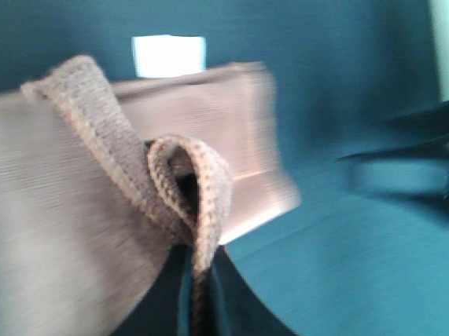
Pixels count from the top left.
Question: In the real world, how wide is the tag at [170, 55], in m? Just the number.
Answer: 0.026

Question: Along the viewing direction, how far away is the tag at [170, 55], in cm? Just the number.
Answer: 24.7

